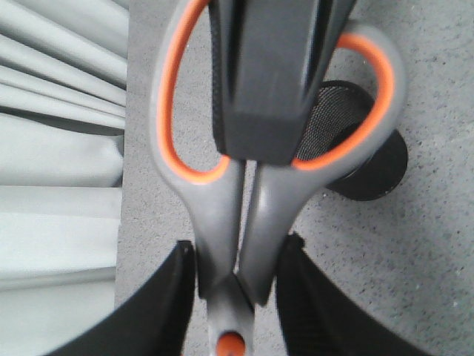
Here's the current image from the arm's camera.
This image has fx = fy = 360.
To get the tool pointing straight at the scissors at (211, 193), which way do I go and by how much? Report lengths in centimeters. 0.7 centimetres to the left, 2.5 centimetres up
